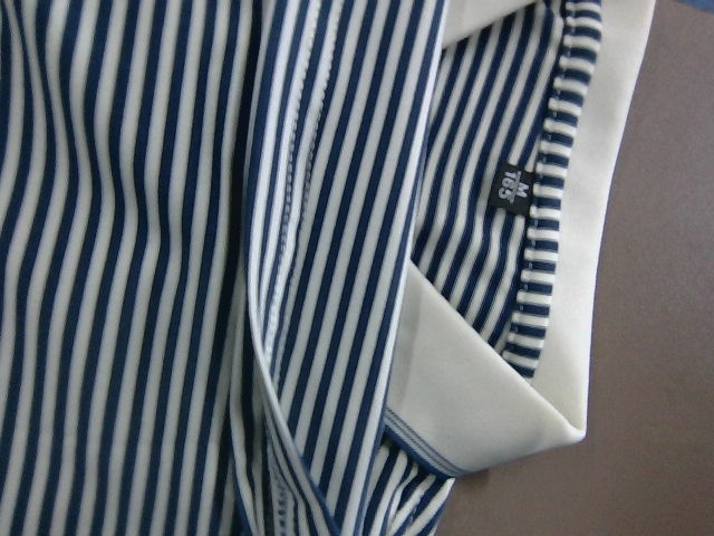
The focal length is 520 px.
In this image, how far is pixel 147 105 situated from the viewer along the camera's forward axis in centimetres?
13.0

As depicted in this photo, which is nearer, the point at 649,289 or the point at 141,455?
the point at 141,455

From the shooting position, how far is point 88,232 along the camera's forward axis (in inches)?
5.12

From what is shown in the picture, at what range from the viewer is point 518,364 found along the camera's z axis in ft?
0.520

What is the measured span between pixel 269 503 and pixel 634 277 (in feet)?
0.462

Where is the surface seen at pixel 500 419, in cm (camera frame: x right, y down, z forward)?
(4.2, 4.5, 15.1)

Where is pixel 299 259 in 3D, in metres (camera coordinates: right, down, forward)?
(-0.016, -0.002, 0.139)

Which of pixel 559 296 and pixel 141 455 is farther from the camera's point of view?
pixel 559 296

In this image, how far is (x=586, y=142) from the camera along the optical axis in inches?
6.41

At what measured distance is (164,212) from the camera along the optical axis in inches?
5.22

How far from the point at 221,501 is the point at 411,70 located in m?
0.128

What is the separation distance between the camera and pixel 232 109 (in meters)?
0.135

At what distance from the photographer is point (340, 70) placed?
0.460 feet

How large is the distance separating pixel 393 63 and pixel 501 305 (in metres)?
0.077

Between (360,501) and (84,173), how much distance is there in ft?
0.369

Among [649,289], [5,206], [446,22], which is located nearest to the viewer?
[5,206]

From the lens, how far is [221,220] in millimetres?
135

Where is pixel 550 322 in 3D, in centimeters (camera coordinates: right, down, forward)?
(5.9, 1.7, 15.9)

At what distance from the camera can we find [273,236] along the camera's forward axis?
0.438 ft

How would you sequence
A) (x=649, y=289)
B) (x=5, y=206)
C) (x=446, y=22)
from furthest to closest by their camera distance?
(x=649, y=289) → (x=446, y=22) → (x=5, y=206)

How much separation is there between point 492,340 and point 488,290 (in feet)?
0.051

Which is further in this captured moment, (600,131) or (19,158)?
(600,131)

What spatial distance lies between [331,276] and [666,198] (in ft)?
0.416
